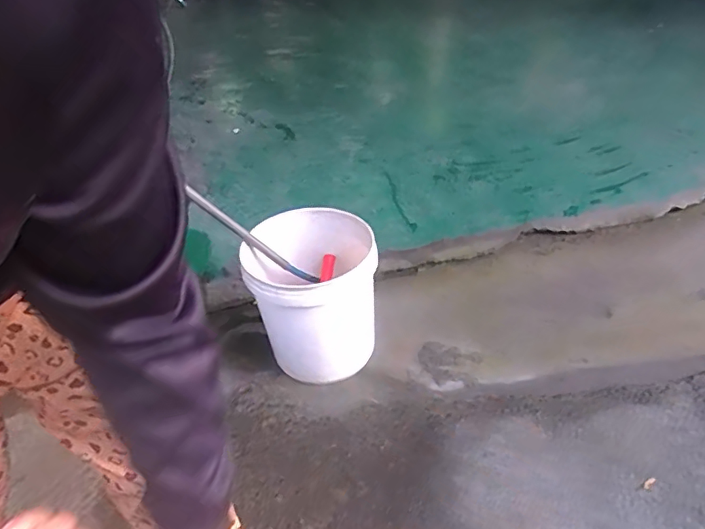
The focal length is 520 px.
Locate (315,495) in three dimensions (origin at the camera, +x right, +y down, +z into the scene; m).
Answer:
(-0.077, 0.490, 1.090)

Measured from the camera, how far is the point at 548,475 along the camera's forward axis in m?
1.058

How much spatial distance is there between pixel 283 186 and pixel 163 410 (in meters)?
1.558

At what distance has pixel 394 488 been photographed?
108.5cm

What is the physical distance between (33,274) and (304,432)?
1.003 m

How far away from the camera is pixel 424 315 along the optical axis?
1.433 m

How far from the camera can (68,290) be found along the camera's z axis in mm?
298

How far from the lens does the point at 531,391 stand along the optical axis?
1.232 metres

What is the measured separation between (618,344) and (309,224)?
0.876 meters

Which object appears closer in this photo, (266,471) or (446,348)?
(266,471)

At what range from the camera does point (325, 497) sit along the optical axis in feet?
3.561

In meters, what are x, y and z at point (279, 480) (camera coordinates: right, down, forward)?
(-0.155, 0.469, 1.127)

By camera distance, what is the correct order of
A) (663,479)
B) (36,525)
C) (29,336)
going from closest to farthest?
1. (36,525)
2. (29,336)
3. (663,479)

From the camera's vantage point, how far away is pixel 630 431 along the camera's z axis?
3.667 feet

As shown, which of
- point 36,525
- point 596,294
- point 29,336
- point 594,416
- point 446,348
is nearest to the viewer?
point 36,525

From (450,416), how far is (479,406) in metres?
0.077

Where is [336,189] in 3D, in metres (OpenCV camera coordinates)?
(-0.053, -0.263, 1.887)

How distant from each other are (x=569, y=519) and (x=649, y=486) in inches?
7.55

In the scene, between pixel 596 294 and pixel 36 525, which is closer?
pixel 36 525

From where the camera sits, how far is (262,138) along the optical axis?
7.179ft

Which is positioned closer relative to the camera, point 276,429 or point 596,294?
point 276,429

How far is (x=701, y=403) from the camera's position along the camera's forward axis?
115.3 centimetres

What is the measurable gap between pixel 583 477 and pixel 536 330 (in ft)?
1.426
